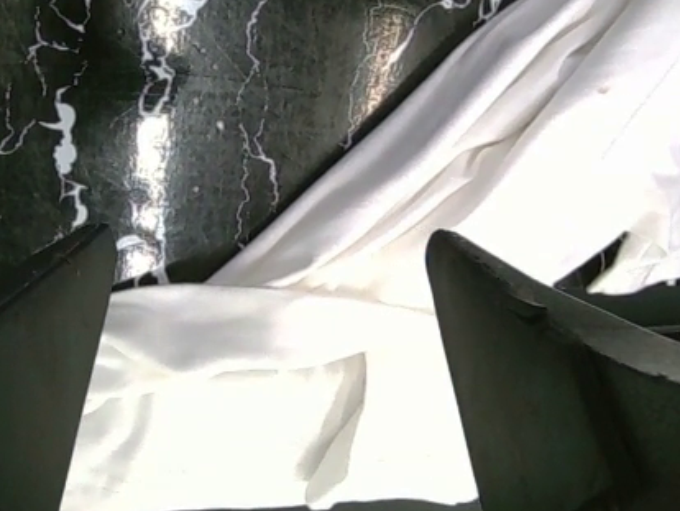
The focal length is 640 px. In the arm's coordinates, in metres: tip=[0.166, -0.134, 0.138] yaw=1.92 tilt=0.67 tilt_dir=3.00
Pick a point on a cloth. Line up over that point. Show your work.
Cloth: pixel (628, 102)
Where the gripper would land: (161, 129)
Error right in the picture ~ 0.201 m
Error up in the picture ~ 0.010 m
Picture right, in the arm's axes = (cos(yaw), sin(yaw)) = (cos(1.92), sin(1.92)) = (-0.342, 0.940)
Picture up, in the arm's axes = (-sin(yaw), cos(yaw)) = (-0.940, -0.342)
Move = error right * picture right + error up * picture up = 0.201 * (-0.342, 0.940) + 0.010 * (-0.940, -0.342) = (-0.078, 0.186) m
New position = tip + move = (0.166, -0.134) + (-0.078, 0.186) = (0.088, 0.052) m
Length of the move = sqrt((-0.078)**2 + 0.186**2) = 0.202 m
Already lined up (within 0.02 m)? 0.202 >= 0.02, so no
